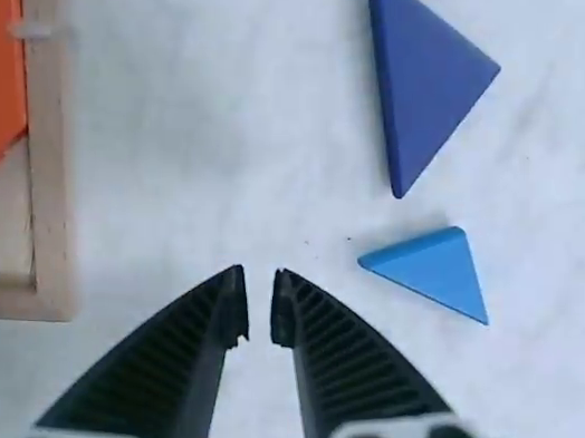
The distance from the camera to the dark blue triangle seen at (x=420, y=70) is 15 cm.
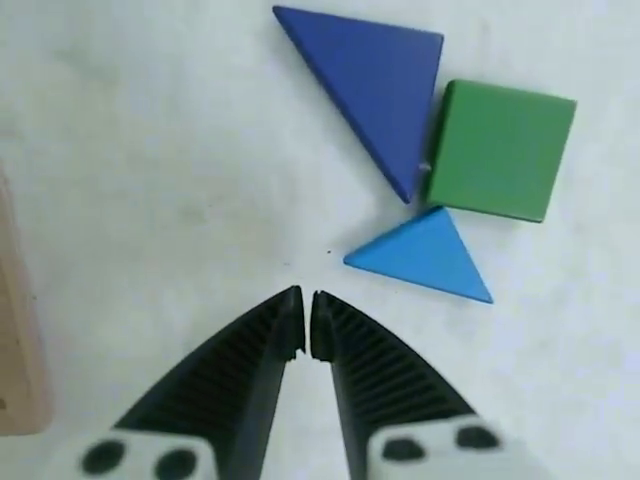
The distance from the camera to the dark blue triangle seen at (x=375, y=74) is 13 cm.
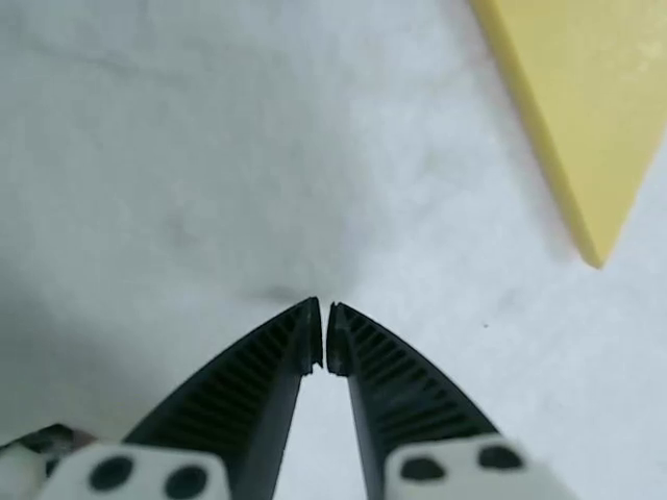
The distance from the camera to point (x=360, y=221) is 12 cm.
